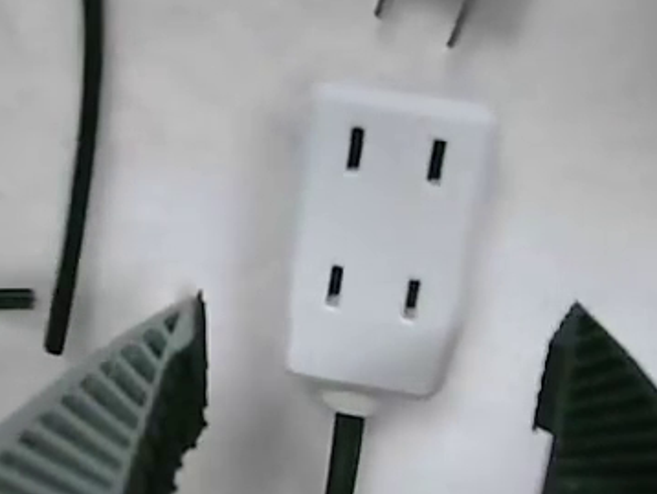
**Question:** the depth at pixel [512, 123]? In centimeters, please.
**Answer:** Approximately 13.8 centimeters.

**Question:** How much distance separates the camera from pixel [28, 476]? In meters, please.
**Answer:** The camera is 0.089 meters from pixel [28, 476].

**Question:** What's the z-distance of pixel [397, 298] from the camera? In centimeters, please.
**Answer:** Approximately 14.1 centimeters.

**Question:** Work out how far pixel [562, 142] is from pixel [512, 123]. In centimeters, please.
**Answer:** My estimate is 0.8 centimeters.

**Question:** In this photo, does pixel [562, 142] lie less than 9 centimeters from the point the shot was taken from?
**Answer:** No

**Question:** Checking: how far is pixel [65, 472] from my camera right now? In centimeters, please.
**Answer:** Roughly 9.0 centimeters from the viewpoint.

